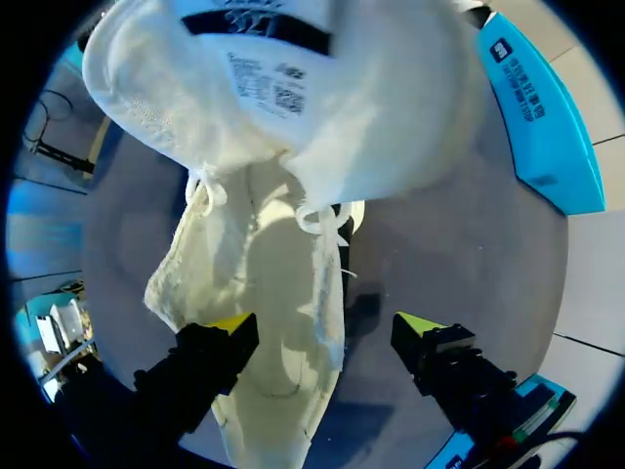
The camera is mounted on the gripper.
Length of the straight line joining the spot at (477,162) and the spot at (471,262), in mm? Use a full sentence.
The vector from the spot at (477,162) to the spot at (471,262) has a length of 123mm.
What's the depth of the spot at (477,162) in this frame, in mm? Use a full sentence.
The spot at (477,162) is at a depth of 190mm.
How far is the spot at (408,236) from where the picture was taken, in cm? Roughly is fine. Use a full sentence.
In this image, the depth of the spot at (408,236) is roughly 18cm.
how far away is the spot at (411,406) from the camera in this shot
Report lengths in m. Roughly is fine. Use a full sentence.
From where the picture was taken, the spot at (411,406) is about 0.18m away.
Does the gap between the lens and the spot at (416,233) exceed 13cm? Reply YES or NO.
YES
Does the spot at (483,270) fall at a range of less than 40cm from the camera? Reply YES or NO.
YES
